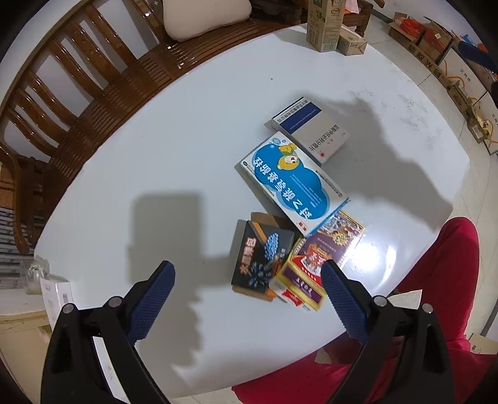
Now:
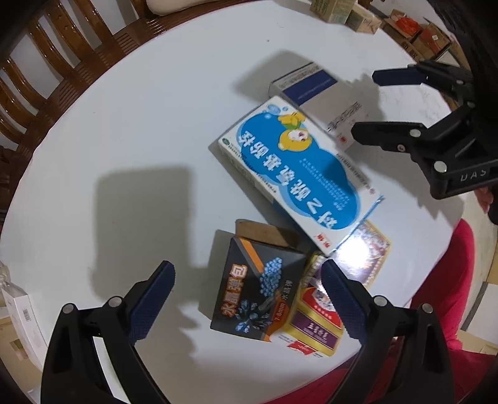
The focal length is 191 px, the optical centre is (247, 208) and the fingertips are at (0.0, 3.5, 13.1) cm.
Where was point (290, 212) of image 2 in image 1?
[282, 208]
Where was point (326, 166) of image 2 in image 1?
[307, 179]
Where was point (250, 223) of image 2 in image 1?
[259, 214]
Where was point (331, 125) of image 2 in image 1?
[314, 145]
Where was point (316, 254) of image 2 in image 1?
[302, 234]
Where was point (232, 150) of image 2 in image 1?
[249, 169]
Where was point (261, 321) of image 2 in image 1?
[265, 278]
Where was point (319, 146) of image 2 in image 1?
[304, 166]
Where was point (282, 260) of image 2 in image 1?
[278, 234]
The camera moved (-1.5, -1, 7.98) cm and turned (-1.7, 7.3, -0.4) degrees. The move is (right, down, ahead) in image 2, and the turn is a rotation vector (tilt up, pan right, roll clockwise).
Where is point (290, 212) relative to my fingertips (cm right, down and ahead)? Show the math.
Match in image 1: (282, 208)
Lens distortion: small
Corrected for the turn = (282, 208) rotated by (1.7, -7.3, 0.4) degrees = (257, 203)
Parallax in x = 257 - 290 = -33 px
Pixels from centre = 257 - 247 = 10 px
Depth = (focal length × move right - pixels from centre × move ahead) / parallax = (191 × (-1.5) - 10 × 7.98) / (-33) = (-286.5 - 79.8) / (-33) = -366.3 / (-33) = 11.1 cm
Right of the camera = (x - centre x) × depth / focal length = (290 - 247) × 11.1 / 191 = 2.5 cm
Down from the camera = (y - centre y) × depth / focal length = (212 - 208) × 11.1 / 191 = 0.2 cm
From the fingertips = (right, down, depth) - fingertips = (2.5, 0.2, 11.1) - (0.0, 3.5, 13.1) = (2.5, -3.3, -2.0) cm
Between the fingers? no
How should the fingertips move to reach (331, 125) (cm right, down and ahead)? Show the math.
Match in image 1: (314, 145)
Lens distortion: too large to triangulate
Estimated depth ≈ 13.1 cm
Right of the camera ≈ 6.7 cm
Down from the camera ≈ -6.6 cm
From the fingertips = (right, down, depth) - fingertips = (6.7, -6.6, 13.1) - (0.0, 3.5, 13.1) = (6.7, -10.1, 0.0) cm
Between the fingers? no
